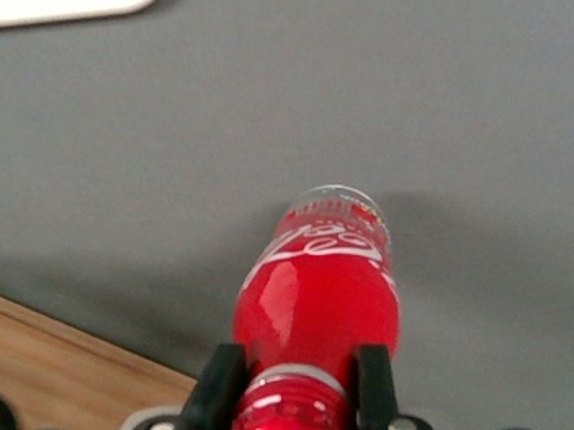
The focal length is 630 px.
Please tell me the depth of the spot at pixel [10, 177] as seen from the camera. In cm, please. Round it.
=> 38
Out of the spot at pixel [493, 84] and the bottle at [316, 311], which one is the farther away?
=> spot at pixel [493, 84]
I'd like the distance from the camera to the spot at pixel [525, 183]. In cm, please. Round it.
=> 34
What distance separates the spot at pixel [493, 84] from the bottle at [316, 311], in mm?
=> 214
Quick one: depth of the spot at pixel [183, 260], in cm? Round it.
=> 38
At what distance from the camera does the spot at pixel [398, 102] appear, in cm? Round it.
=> 34
